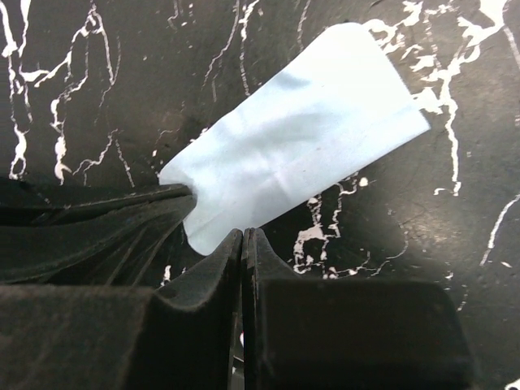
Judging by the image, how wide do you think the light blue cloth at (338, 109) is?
Approx. 6.1 centimetres.

